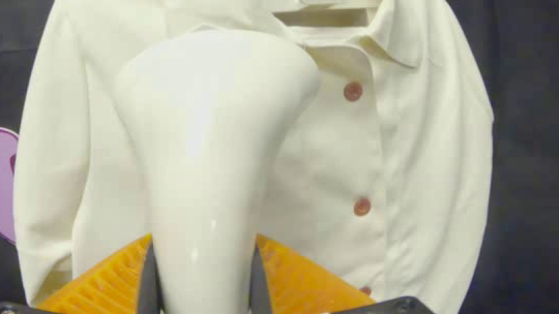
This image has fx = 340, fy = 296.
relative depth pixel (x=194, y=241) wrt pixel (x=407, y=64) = -12.5 centimeters
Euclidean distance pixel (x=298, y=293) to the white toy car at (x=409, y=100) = Not in this picture
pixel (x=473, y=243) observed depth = 30.2 centimeters
